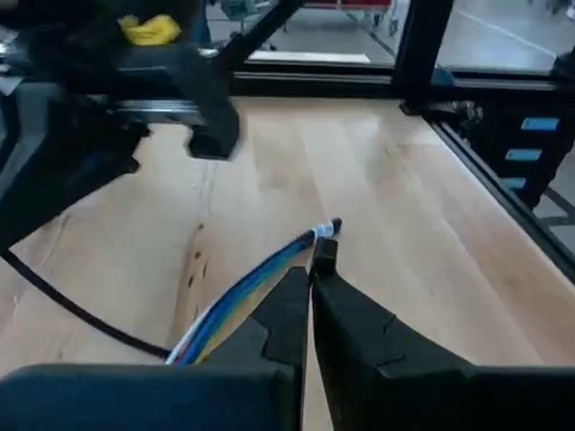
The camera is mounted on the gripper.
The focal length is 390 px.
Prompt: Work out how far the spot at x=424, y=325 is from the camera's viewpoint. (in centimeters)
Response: 20.3cm

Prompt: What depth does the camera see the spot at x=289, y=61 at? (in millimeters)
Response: 464mm

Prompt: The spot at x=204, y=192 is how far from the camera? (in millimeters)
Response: 282mm

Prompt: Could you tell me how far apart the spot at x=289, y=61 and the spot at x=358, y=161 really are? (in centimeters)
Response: 19.7cm

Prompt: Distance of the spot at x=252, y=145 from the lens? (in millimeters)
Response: 345mm

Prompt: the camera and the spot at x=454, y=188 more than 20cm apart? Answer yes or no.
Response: yes

